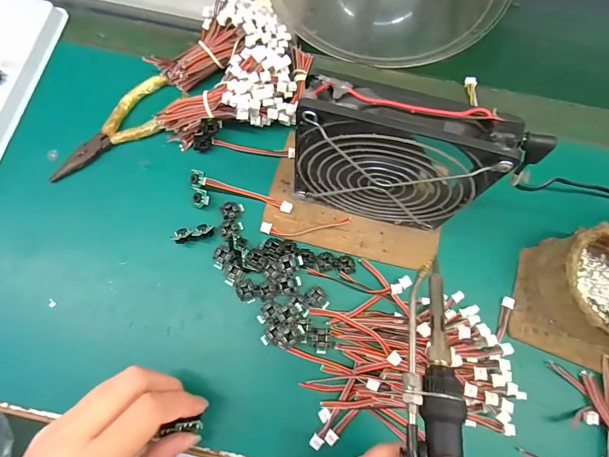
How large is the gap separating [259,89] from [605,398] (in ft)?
1.144

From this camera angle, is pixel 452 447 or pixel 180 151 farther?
pixel 180 151

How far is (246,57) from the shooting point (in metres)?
0.291

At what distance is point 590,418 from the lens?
24.9cm

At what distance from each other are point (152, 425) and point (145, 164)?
0.684 feet

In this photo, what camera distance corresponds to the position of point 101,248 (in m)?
0.282

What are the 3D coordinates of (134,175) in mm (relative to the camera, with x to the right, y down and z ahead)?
(-147, -46, 304)

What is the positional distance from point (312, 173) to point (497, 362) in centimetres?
19.3

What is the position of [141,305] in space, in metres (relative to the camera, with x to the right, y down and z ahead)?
(-0.125, 0.059, 0.270)

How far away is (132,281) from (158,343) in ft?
0.176

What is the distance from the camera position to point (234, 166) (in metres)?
0.322

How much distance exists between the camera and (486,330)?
261 millimetres

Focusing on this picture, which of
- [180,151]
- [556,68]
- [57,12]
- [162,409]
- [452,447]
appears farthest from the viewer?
[556,68]

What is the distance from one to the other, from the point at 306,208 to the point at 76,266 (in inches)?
7.43

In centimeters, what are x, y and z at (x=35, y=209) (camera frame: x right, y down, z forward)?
(-21.7, -1.5, 28.4)

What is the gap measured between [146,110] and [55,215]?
12.0 centimetres

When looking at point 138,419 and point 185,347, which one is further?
point 185,347

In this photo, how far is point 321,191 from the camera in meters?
0.267

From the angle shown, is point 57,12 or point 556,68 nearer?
point 57,12

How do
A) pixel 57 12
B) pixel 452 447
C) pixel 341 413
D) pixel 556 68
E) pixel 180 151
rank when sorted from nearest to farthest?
pixel 452 447, pixel 341 413, pixel 180 151, pixel 57 12, pixel 556 68

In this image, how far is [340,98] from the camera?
194 millimetres

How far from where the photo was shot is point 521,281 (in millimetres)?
281

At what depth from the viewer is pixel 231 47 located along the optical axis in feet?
1.018
